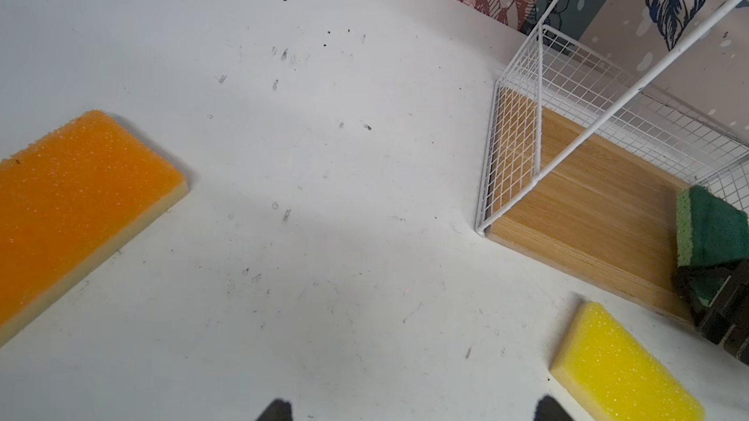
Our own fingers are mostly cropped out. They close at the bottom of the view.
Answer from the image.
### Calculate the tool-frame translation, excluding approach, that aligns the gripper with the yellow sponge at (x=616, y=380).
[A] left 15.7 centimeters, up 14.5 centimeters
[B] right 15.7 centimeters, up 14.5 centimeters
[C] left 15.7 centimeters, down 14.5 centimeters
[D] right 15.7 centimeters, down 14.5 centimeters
D

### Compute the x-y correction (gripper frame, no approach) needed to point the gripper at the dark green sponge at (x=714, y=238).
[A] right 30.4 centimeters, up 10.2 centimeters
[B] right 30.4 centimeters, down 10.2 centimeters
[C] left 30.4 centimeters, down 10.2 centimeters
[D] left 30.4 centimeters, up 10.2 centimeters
B

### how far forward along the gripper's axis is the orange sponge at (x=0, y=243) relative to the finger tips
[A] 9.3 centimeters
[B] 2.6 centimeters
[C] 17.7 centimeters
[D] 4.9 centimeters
A

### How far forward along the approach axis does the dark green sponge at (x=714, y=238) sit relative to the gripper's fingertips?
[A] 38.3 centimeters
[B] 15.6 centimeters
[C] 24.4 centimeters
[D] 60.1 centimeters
C

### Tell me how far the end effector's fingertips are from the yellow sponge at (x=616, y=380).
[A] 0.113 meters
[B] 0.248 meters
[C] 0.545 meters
B

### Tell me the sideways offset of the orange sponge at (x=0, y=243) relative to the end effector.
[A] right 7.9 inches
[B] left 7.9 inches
B

